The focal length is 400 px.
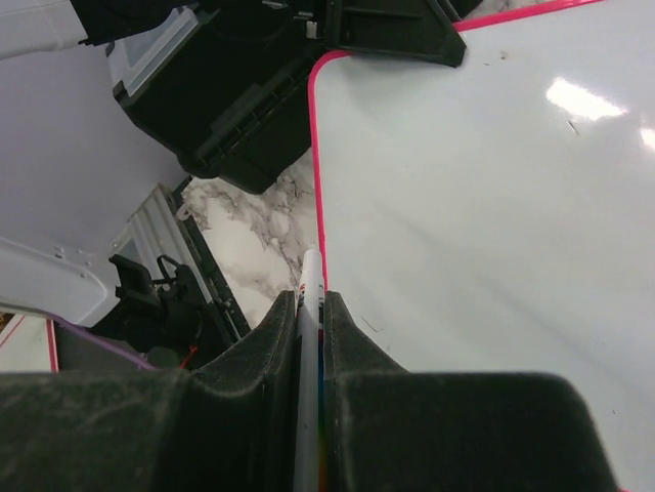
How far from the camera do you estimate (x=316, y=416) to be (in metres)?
0.095

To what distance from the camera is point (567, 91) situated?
0.224 metres

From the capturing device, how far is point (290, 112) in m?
0.454

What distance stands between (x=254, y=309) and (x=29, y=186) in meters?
0.407

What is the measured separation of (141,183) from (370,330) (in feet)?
1.761

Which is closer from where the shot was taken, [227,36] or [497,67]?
[497,67]

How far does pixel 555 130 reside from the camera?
231 millimetres

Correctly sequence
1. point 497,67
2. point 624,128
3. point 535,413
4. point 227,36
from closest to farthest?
point 535,413 < point 624,128 < point 497,67 < point 227,36

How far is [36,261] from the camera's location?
351 millimetres

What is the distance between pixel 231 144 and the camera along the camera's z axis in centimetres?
45.2

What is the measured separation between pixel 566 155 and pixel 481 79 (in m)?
0.068

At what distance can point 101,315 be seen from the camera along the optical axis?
41.0 centimetres

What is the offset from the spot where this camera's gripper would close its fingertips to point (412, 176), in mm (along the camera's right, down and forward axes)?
(64, -69, 130)

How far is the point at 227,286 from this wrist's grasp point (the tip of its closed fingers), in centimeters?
41.7

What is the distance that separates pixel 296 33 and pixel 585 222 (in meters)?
0.318

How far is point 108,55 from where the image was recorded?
1.506ft

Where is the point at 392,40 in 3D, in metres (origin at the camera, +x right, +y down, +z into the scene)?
(0.039, -0.131, 0.252)

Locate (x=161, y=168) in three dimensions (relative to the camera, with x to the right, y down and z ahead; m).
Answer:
(-0.291, -0.137, 0.687)

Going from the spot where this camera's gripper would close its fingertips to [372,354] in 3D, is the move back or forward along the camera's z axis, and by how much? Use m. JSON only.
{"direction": "back", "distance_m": 0.060}

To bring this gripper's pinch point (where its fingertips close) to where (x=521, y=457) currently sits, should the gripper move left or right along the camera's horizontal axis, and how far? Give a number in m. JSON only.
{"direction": "right", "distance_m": 0.021}

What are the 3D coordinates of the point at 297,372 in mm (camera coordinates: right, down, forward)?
(-9, 33, 105)

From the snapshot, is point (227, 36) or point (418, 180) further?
point (227, 36)

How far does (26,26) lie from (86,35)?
0.098ft

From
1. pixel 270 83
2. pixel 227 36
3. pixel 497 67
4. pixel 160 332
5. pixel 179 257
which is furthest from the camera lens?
pixel 179 257

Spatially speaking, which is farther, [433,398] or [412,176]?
[412,176]

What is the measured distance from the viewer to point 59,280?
369 millimetres

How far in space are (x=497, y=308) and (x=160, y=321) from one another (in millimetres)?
368
